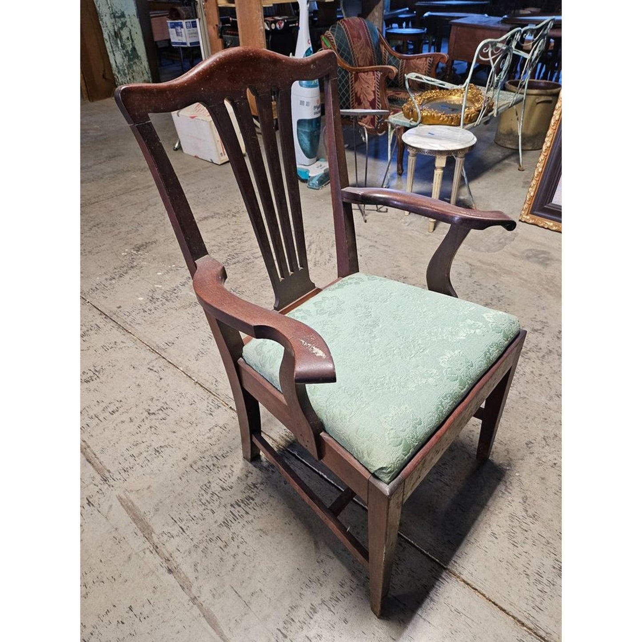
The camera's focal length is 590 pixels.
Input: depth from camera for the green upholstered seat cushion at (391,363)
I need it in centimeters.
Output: 112.9 cm
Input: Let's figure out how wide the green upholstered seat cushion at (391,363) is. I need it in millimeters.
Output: 480 mm
